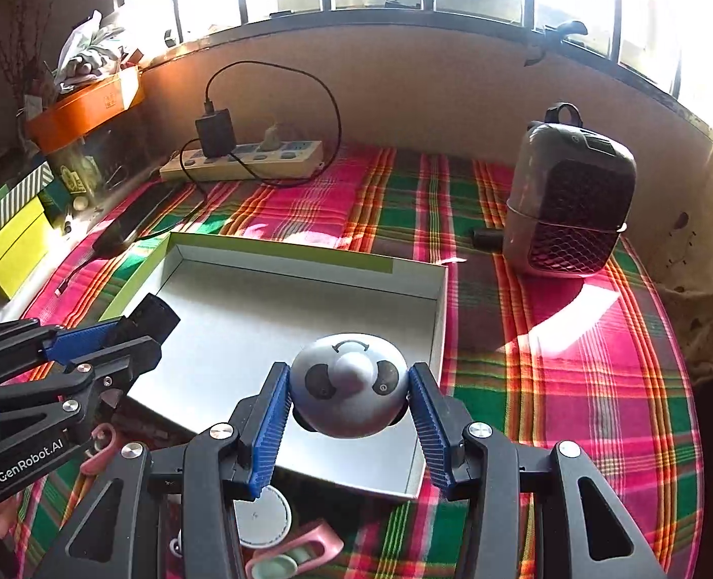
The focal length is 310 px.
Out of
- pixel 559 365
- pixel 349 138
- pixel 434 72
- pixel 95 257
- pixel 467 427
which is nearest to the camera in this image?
pixel 467 427

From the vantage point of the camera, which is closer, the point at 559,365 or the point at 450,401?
the point at 450,401

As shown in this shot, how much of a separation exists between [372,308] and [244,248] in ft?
0.368

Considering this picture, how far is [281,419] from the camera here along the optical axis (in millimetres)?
96

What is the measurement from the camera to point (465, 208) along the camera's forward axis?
0.323 m

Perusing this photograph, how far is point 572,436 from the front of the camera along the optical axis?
5.94 inches

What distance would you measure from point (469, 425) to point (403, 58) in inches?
17.18

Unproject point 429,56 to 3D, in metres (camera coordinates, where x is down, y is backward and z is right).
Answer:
(-0.311, -0.322, 0.100)

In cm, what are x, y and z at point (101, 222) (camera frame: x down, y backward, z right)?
(-10.4, -35.0, -38.7)

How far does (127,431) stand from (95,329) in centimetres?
7.7

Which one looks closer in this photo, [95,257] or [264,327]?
[264,327]

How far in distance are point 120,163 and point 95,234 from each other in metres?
0.198

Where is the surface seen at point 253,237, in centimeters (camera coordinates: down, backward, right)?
(-5.1, -28.9, -10.0)

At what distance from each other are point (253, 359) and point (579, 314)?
26.3 cm

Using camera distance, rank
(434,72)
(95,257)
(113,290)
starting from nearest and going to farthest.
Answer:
(113,290), (95,257), (434,72)

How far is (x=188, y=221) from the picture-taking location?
1.057ft

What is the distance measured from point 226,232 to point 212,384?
0.170 m

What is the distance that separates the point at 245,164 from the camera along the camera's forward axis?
1.209ft

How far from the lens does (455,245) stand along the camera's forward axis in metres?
0.278

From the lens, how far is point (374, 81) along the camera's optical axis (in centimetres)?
37.0

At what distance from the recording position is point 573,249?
0.210 m

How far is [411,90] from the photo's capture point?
367 mm

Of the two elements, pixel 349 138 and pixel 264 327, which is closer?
pixel 264 327
